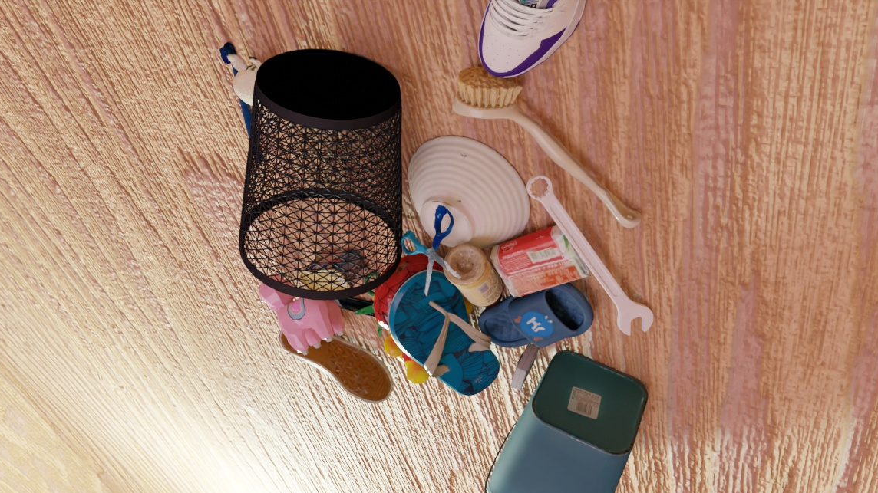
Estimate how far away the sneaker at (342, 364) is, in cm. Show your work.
Edges: (279, 334), (379, 402)
Physical span across the line of sight ≈ 22.6 cm
Span in the image = sqrt((379 - 279)^2 + (402 - 334)^2) = 121 px
Focal length ≈ 700 px
Depth = focal length * physical span / span in the image = 700 * 22.6 / 121 = 130.7 cm
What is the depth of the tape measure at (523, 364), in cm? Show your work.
Edges: (534, 344), (513, 389)
Physical span across the line of sight ≈ 7.6 cm
Span in the image = sqrt((534 - 513)^2 + (389 - 344)^2) = 50 px
Depth = focal length * physical span / span in the image = 700 * 7.6 / 50 = 106.4 cm
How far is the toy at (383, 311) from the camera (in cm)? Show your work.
Edges: (412, 255), (413, 383)
Physical span across the line of sight ≈ 19.4 cm
Span in the image = sqrt((413 - 412)^2 + (383 - 255)^2) = 128 px
Depth = focal length * physical span / span in the image = 700 * 19.4 / 128 = 106.1 cm
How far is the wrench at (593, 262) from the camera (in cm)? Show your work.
Edges: (528, 180), (645, 331)
Physical span across the line of sight ≈ 24.1 cm
Span in the image = sqrt((645 - 528)^2 + (331 - 180)^2) = 191 px
Depth = focal length * physical span / span in the image = 700 * 24.1 / 191 = 88.3 cm
